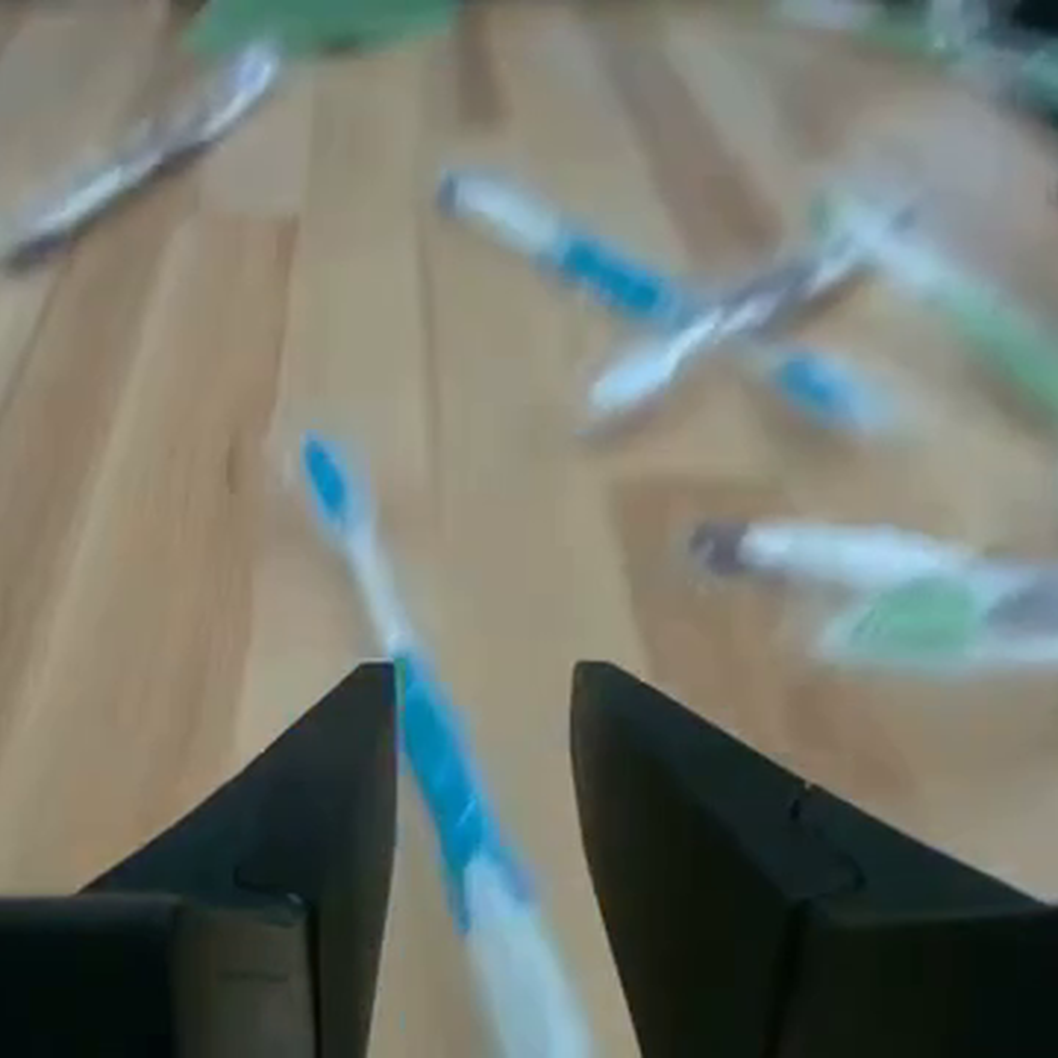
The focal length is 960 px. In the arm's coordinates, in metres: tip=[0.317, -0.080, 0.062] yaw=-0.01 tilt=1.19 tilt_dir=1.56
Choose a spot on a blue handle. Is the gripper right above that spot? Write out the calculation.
Blue handle: pixel (436, 753)
Going straight down, the gripper lands at: (474, 985)
Offset right in the image ≈ -0.006 m
Offset up in the image ≈ 0.041 m
Image right, in the arm's axes = (cos(yaw), sin(yaw)) = (cos(-0.01), sin(-0.01)) = (1.000, -0.010)
Image up, in the arm's axes = (-sin(yaw), cos(yaw)) = (0.010, 1.000)
Move = offset right × image right + offset up × image up = -0.006 × (1.000, -0.010) + 0.041 × (0.010, 1.000) = (-0.006, 0.041) m
New position = tip + move = (0.317, -0.080) + (-0.006, 0.041) = (0.311, -0.039) m
Distance to move = √((-0.006)² + 0.041²) = 0.041 m
Lined up (within 0.02 m)? 0.041 ≥ 0.02, so no
